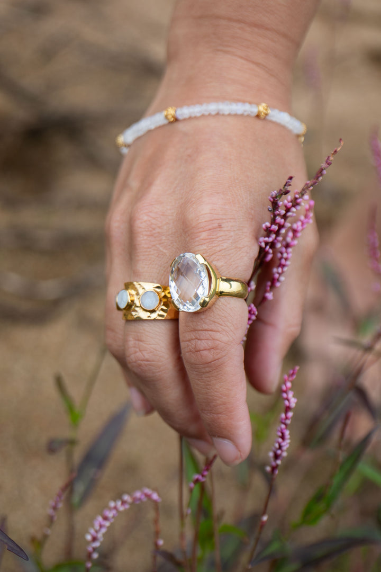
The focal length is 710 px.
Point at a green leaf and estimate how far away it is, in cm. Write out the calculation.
Location: (98, 457)
Opposite edges: (72, 504), (127, 403)
Span in the image = √((127 - 72)² + (504 - 403)²) = 115 px
Actual span ≈ 4.5 cm
Distance from the camera = focal length · actual span / span in the image = 710 · 4.5 / 115 = 27.8 cm
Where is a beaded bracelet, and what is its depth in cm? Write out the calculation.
Location: (205, 112)
Opposite edges: (117, 135), (304, 123)
Span in the image = √((304 - 117)² + (135 - 123)²) = 187 px
Actual span ≈ 6.5 cm
Distance from the camera = focal length · actual span / span in the image = 710 · 6.5 / 187 = 24.7 cm
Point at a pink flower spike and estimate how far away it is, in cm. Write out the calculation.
Location: (282, 424)
Opposite edges: (273, 476), (294, 367)
Span in the image = √((294 - 273)² + (476 - 367)²) = 111 px
Actual span ≈ 3.2 cm
Distance from the camera = focal length · actual span / span in the image = 710 · 3.2 / 111 = 20.5 cm
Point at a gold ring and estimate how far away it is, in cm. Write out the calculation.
Location: (200, 284)
Opposite edges: (170, 278), (248, 292)
Span in the image = √((248 - 170)² + (292 - 278)²) = 79 px
Actual span ≈ 2.4 cm
Distance from the camera = focal length · actual span / span in the image = 710 · 2.4 / 79 = 21.6 cm
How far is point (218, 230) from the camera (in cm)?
22.2
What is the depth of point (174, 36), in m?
0.267
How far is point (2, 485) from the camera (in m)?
0.329
